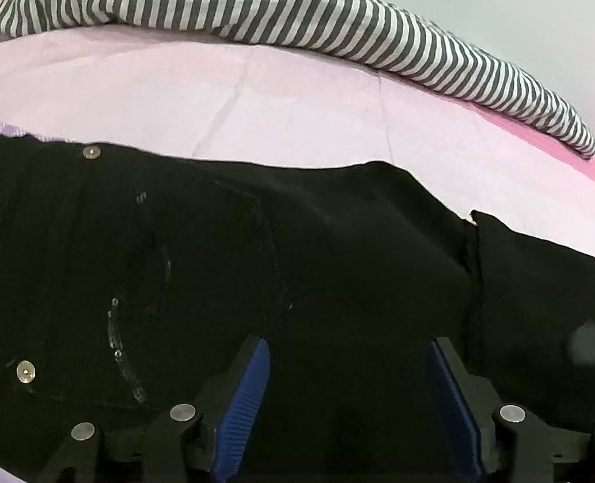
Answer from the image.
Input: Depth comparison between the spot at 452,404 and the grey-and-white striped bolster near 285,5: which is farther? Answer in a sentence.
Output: Depth comparison of the spot at 452,404 and the grey-and-white striped bolster near 285,5: the farther is the grey-and-white striped bolster near 285,5.
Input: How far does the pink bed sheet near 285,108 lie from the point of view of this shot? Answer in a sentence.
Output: Looking through the camera, the pink bed sheet near 285,108 is about 12.2 inches away.
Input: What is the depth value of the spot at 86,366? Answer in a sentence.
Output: As far as I can tell, the spot at 86,366 is 5.2 inches from the camera.
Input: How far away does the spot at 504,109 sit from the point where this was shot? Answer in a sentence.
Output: Looking through the camera, the spot at 504,109 is about 18.3 inches away.
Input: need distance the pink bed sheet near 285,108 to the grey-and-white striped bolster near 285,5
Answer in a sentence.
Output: The real-world distance between the pink bed sheet near 285,108 and the grey-and-white striped bolster near 285,5 is approximately 5.4 inches.
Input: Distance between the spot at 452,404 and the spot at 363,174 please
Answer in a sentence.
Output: The Euclidean distance from the spot at 452,404 to the spot at 363,174 measures 7.4 inches.
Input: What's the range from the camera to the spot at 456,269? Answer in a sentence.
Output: The estimated depth of the spot at 456,269 from the camera is 9.0 inches.
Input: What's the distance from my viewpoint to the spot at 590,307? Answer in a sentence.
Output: Along the camera's viewing axis, the spot at 590,307 is 9.1 inches out.
